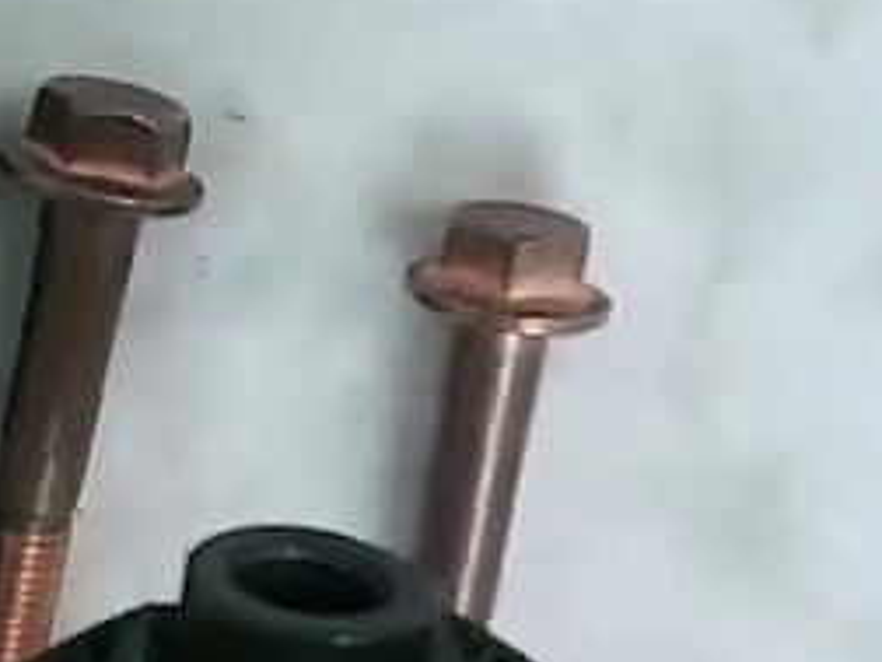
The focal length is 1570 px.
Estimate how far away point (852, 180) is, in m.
0.155
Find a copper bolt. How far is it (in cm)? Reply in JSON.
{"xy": [505, 271], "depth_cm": 14.4}
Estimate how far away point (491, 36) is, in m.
0.152
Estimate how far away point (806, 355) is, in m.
0.160
